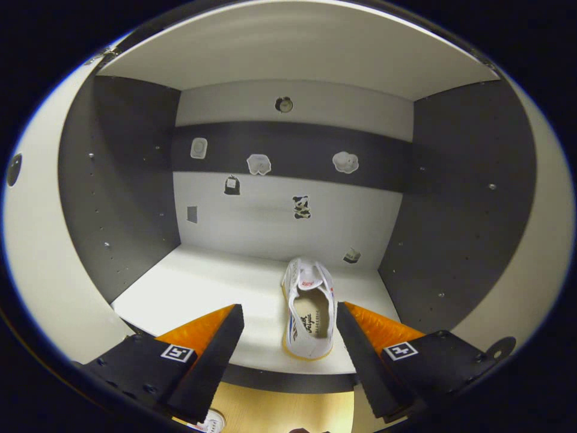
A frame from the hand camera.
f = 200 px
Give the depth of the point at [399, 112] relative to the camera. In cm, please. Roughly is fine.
28 cm
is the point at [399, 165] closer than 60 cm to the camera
yes
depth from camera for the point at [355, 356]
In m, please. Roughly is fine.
0.08 m
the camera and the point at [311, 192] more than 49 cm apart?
no
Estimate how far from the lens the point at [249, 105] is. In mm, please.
309 mm
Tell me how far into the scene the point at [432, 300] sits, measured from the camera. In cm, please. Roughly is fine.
18 cm
